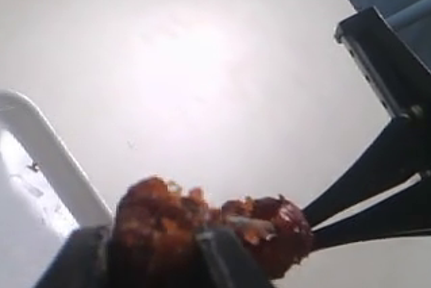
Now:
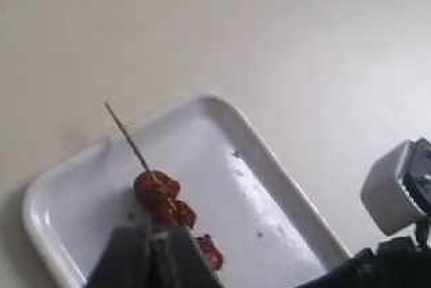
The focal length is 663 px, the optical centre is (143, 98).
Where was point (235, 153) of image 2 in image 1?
[33, 166]
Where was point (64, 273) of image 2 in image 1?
out of view
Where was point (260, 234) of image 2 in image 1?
hidden
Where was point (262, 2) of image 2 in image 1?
out of view
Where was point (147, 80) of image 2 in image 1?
out of view
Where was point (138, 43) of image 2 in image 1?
out of view
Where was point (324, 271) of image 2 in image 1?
out of view
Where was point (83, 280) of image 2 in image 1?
out of view
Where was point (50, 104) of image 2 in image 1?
out of view
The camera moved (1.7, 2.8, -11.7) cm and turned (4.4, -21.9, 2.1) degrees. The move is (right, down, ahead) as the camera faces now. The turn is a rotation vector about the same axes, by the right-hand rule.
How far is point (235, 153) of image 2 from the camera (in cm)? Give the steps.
Match in image 1: (33, 166)
Lens distortion: small
Corrected for the turn = (33, 166) rotated by (-4.4, 21.9, -2.1) degrees = (294, 219)
Disparity in y = 219 - 153 = 66 px
Pixels from centre = 219 - 98 = 121 px
Depth = (focal length * move down - pixels from centre * move ahead) / disparity = (663 * 2.8 - 121 * (-11.7)) / 66 = (1856.4 - (-1415.7)) / 66 = 3272.1 / 66 = 49.6 cm
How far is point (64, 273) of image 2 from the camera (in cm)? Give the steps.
Match in image 1: out of view, so can't triangulate
Depth: about 40.2 cm
